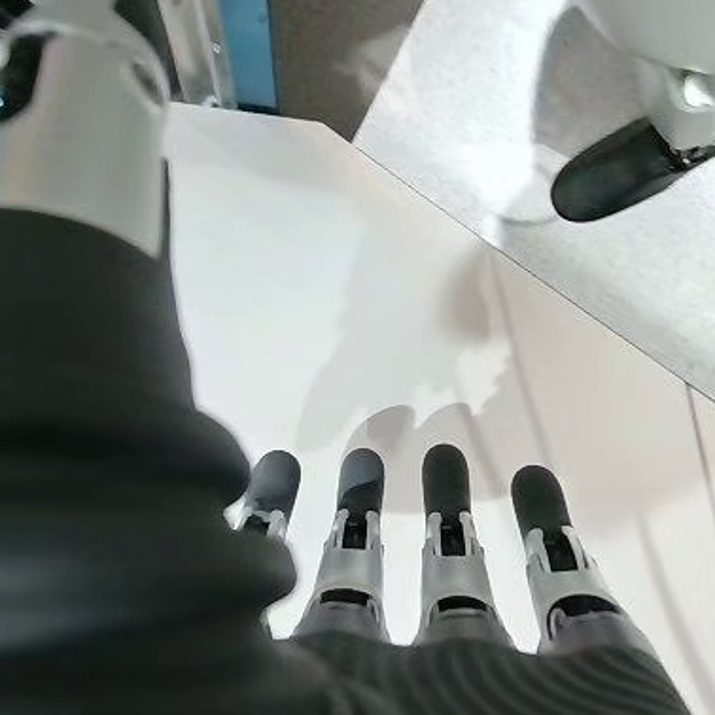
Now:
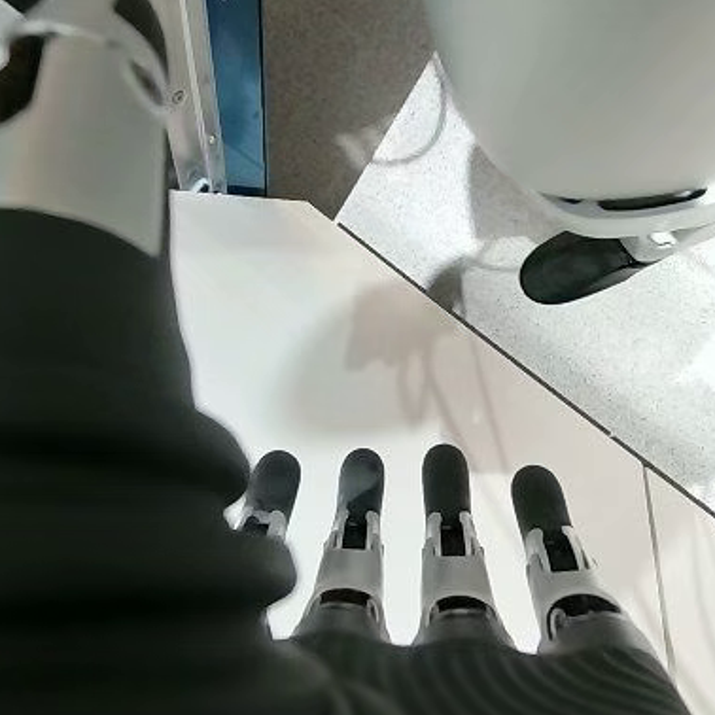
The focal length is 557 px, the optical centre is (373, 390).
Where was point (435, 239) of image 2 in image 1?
[460, 159]
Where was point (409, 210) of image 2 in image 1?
[430, 130]
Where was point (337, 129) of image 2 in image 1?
[350, 44]
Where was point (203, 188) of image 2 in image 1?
[211, 105]
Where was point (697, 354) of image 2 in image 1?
out of view
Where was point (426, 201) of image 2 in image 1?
[448, 119]
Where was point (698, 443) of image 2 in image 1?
out of view
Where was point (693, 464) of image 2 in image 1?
out of view
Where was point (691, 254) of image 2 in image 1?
out of view
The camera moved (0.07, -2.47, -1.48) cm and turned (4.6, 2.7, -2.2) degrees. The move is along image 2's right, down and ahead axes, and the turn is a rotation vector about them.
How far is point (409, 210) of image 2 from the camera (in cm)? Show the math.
Same point in image 1: (430, 130)
Lens distortion: small
Corrected for the turn = (430, 130) rotated by (-4.6, -2.7, 2.2) degrees = (411, 185)
Shift in y = 185 - 210 = -25 px
Pixels from centre = 185 - 390 = -205 px
Depth = (focal length * move down - pixels from centre * move ahead) / shift = (557 * (-2.47) - (-205) * (-1.48)) / (-25) = (-1375.79 - 303.4) / (-25) = -1679.19 / (-25) = 67.2 cm
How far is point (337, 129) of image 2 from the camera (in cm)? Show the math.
Same point in image 1: (350, 44)
Lens distortion: small
Corrected for the turn = (350, 44) rotated by (-4.6, -2.7, 2.2) degrees = (337, 101)
Shift in y = 101 - 129 = -28 px
Pixels from centre = 101 - 390 = -289 px
Depth = (focal length * move down - pixels from centre * move ahead) / shift = (557 * (-2.47) - (-289) * (-1.48)) / (-28) = (-1375.79 - 427.72) / (-28) = -1803.51 / (-28) = 64.4 cm
